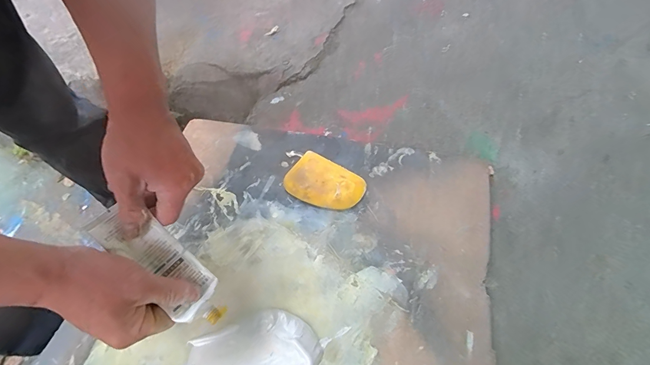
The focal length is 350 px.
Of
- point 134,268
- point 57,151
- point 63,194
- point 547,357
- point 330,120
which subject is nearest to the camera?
point 134,268

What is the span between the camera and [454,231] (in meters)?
0.412

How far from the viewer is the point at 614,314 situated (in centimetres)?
36.2

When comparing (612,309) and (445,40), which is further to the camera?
(445,40)

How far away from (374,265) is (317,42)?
42.6 centimetres

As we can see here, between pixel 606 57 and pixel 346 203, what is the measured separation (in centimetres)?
50.3

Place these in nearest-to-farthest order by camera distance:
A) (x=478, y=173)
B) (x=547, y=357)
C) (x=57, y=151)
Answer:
(x=547, y=357) < (x=478, y=173) < (x=57, y=151)

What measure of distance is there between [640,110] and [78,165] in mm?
921

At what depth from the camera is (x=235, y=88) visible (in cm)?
64.5

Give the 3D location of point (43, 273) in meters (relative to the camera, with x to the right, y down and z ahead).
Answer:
(-0.210, 0.068, 0.261)

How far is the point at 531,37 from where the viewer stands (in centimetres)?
60.7

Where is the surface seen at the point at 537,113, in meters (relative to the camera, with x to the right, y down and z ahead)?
(0.311, -0.100, 0.512)

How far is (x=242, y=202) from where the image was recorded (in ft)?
1.492

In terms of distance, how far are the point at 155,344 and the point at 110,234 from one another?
0.441ft

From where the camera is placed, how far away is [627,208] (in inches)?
16.60

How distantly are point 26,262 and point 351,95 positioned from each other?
44.1cm

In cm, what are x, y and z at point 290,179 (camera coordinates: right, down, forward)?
(-4.5, -0.4, 45.9)

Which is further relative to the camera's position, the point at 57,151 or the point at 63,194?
the point at 63,194

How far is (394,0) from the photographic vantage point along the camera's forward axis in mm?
679

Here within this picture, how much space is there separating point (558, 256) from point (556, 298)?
0.050m

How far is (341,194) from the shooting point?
0.443m

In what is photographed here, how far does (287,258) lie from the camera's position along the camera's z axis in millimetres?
407

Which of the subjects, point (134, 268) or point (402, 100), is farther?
point (402, 100)
